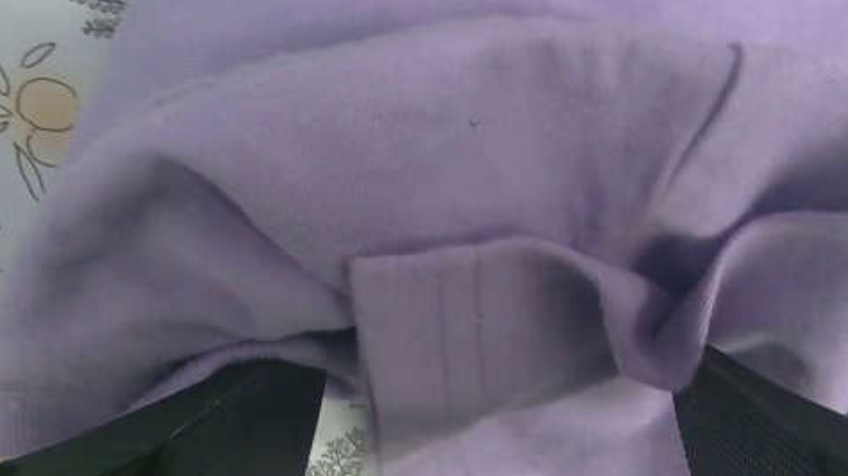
Prompt: how much left or right till im lined up with the fabric @ <518, 131>
Reply in plain English.
Response: The left-right offset of the fabric @ <518, 131> with respect to the end effector is 0.5 cm right.

Prompt: How far is the fabric @ <518, 131> in front of your fingers, counting only the gripper's forward direction? Reply in plain English.
Response: Along where the gripper points, the separation between its tips and the fabric @ <518, 131> is 0.8 cm.

